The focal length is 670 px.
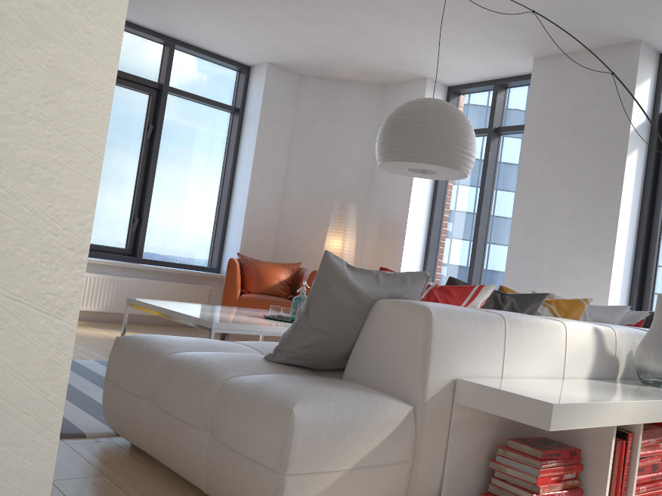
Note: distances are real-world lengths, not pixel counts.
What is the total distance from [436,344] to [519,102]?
519cm

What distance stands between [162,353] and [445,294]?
3.65ft

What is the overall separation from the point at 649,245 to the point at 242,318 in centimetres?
359

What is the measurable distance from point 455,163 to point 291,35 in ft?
10.8

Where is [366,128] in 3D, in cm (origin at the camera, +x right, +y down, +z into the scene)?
(40, -136, 763)

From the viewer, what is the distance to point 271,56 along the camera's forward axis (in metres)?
7.22

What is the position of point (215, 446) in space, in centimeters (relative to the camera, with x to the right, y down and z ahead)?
(-35, 60, 204)

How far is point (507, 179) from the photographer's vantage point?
266 inches

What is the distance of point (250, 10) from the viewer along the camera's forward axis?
235 inches

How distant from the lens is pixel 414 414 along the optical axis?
7.01ft

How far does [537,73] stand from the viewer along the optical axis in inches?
240

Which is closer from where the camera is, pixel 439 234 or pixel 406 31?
pixel 406 31

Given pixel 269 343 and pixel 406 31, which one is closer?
pixel 269 343

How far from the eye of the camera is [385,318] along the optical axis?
2.28m

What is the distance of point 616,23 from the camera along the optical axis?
513 centimetres

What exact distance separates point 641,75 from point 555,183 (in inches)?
42.8

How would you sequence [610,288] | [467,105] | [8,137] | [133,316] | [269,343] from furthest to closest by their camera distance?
1. [467,105]
2. [133,316]
3. [610,288]
4. [269,343]
5. [8,137]

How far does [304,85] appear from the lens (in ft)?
25.3

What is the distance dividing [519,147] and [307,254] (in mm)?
2577

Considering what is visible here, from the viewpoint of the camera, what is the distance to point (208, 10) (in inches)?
242

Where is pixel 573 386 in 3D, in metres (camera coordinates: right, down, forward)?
(0.89, 0.51, 2.44)

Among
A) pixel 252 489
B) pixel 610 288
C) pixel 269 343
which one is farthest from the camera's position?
pixel 610 288
